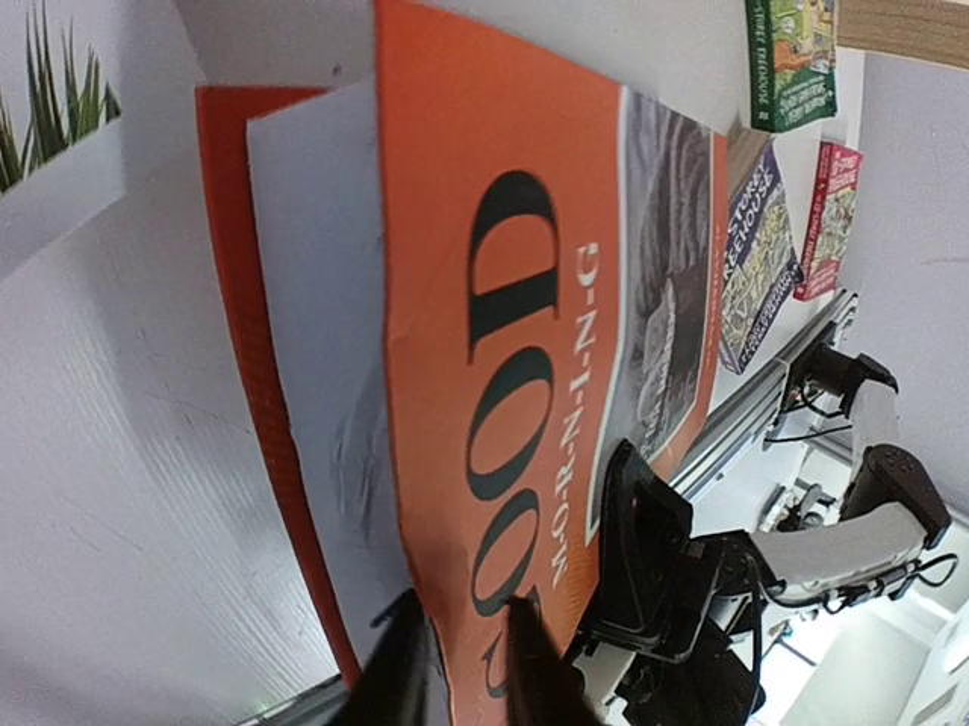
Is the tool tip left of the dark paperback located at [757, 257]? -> Yes
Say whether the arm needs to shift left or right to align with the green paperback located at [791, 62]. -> right
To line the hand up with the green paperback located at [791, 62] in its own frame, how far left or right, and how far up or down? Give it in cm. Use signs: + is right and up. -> 25.7, 16.7
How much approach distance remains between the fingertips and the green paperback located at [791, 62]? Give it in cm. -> 32.4
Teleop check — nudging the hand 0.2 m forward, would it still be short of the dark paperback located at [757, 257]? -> Yes
